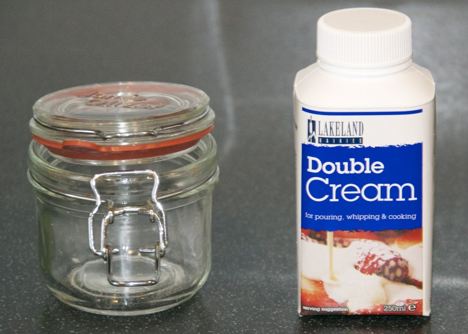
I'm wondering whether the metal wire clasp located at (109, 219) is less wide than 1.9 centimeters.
no

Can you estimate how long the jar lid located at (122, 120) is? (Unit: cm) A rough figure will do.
That's around 8 centimeters.

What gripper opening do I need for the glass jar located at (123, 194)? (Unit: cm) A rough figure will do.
8 centimeters or so.

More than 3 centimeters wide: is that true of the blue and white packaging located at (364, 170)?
yes

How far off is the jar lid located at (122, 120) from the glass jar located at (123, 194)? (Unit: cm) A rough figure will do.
About 3 centimeters, straight-line.

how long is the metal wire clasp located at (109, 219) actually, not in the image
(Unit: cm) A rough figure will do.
Somewhere around 5 centimeters.

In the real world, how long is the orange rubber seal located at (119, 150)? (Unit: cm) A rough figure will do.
About 8 centimeters.

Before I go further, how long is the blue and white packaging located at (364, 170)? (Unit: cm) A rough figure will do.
It comes to about 13 centimeters.

